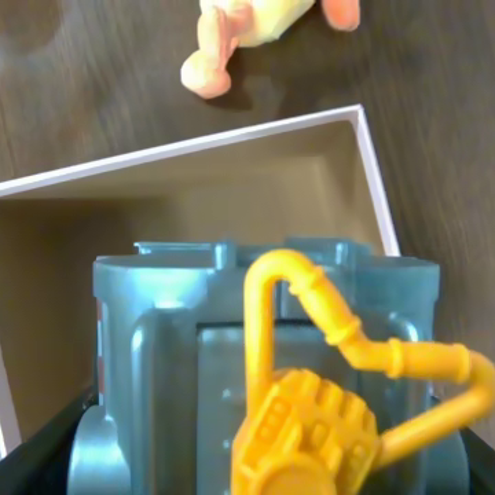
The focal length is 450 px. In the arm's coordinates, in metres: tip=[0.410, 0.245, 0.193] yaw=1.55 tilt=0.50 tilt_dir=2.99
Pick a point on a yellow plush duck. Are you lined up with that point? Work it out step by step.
Yellow plush duck: at (239, 22)
Going straight down, the gripper lands at: (245, 409)
Gap right in the image ≈ 0.005 m
Gap up in the image ≈ 0.173 m
Image right, in the arm's axes = (cos(yaw), sin(yaw)) = (cos(1.55), sin(1.55)) = (0.021, 1.000)
Image up, in the arm's axes = (-sin(yaw), cos(yaw)) = (-1.000, 0.021)
Move = gap right * image right + gap up * image up = 0.005 * (0.021, 1.000) + 0.173 * (-1.000, 0.021) = (-0.173, 0.009) m
Target = tip + move = (0.410, 0.245) + (-0.173, 0.009) = (0.237, 0.254) m
Distance to move = sqrt((-0.173)^2 + 0.009^2) = 0.173 m
Lined up (within 0.02 m)? 0.173 >= 0.02, so no
